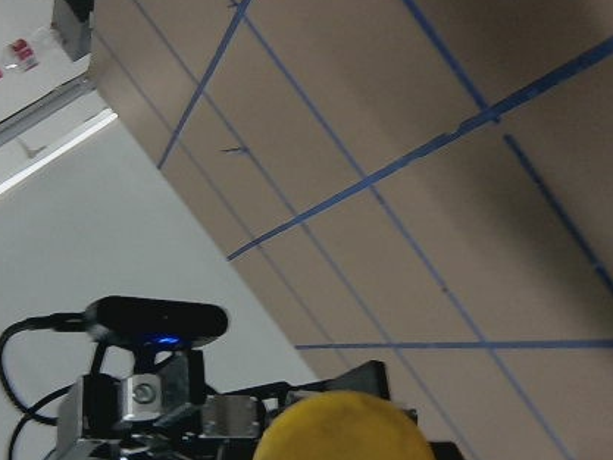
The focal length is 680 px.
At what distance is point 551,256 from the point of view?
61.6cm

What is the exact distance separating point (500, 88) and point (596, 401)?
14.37 inches

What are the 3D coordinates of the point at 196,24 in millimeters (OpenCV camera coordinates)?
(-141, -263, 874)

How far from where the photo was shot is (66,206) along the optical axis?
2470mm

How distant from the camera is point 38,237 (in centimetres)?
242.5

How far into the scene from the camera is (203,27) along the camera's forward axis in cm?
86.1

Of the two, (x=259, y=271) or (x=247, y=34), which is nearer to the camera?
(x=247, y=34)

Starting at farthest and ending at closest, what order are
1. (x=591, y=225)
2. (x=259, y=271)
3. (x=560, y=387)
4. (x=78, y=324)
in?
(x=259, y=271) > (x=560, y=387) > (x=591, y=225) > (x=78, y=324)

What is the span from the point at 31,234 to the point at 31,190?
161 mm

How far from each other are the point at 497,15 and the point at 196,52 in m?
0.526

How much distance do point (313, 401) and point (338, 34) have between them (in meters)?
0.561

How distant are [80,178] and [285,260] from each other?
1568mm

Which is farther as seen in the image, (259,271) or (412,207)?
(259,271)

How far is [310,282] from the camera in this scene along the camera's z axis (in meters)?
1.144

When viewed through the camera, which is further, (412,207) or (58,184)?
(58,184)

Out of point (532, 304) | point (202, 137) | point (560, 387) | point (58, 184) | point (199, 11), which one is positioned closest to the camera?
point (532, 304)

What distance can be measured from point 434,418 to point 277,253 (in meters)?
0.375

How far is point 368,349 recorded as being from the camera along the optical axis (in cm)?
112.6

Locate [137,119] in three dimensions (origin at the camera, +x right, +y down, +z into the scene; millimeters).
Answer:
(-331, -216, 1332)

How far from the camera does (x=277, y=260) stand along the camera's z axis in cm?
120.8

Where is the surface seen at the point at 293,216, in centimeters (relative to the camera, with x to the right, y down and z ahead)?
(-2.0, -2.0, 102.7)

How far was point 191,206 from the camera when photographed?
4.633 ft

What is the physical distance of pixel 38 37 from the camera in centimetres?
141.1
